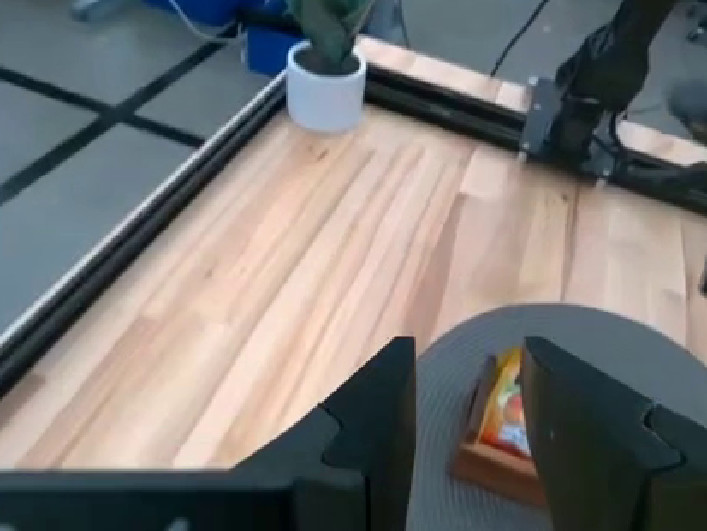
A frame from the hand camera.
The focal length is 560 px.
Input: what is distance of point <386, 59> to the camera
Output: That's 32.9 in.
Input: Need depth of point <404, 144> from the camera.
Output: It's roughly 27.7 in from the lens.
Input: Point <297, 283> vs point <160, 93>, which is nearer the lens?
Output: Point <297, 283>.
